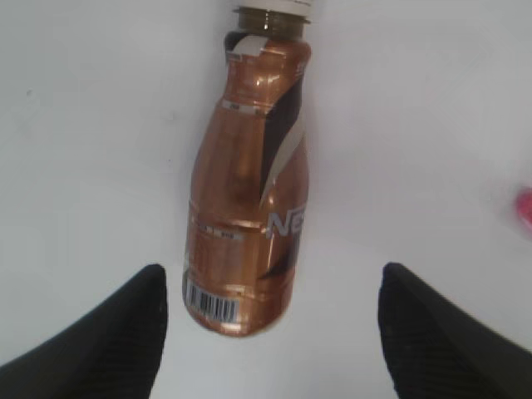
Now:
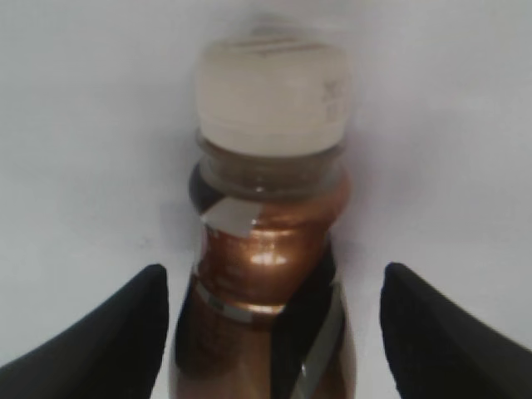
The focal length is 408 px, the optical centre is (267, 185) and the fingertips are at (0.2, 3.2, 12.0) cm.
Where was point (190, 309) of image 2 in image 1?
[215, 120]
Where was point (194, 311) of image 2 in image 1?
[218, 119]
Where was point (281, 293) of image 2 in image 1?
[272, 97]
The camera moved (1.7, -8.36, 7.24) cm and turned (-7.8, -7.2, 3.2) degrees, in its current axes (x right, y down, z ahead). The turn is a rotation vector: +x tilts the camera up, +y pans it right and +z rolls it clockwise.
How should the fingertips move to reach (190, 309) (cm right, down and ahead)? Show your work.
In image 1: (215, 120)
Lens distortion: small
Without the rotation = (215, 120) rotated by (7.8, 7.2, -3.2) degrees = (261, 64)
Disparity in y = 64 − 309 = -245 px
Pixels from centre = 64 − 185 = -121 px
Depth = (focal length × move down − pixels from centre × move ahead) / disparity = (408 × (-8.36) − (-121) × 7.24) / (-245) = (-3410.88 − (-876.04)) / (-245) = -2534.84 / (-245) = 10.3 cm
Right of the camera = (x − centre x) × depth / focal length = (190 − 267) × 10.3 / 408 = -1.9 cm
Down from the camera = (y − centre y) × depth / focal length = (309 − 185) × 10.3 / 408 = 3.1 cm
Offset = (right, down, depth) − fingertips = (-1.9, 3.1, 10.3) − (0.2, 3.2, 12.0) = (-2.1, -0.1, -1.7) cm
Is that point where the fingertips would close? maybe
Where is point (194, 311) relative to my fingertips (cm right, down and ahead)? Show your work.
In image 1: (218, 119)
Lens distortion: small
Without the rotation = (218, 119) rotated by (7.8, 7.2, -3.2) degrees = (264, 63)
Disparity in y = 63 − 311 = -248 px
Pixels from centre = 63 − 185 = -122 px
Depth = (focal length × move down − pixels from centre × move ahead) / disparity = (408 × (-8.36) − (-122) × 7.24) / (-248) = (-3410.88 − (-883.28)) / (-248) = -2527.6 / (-248) = 10.2 cm
Right of the camera = (x − centre x) × depth / focal length = (194 − 267) × 10.2 / 408 = -1.8 cm
Down from the camera = (y − centre y) × depth / focal length = (311 − 185) × 10.2 / 408 = 3.1 cm
Offset = (right, down, depth) − fingertips = (-1.8, 3.1, 10.2) − (0.2, 3.2, 12.0) = (-2.0, -0.1, -1.8) cm
Is that point where the fingertips would close? maybe
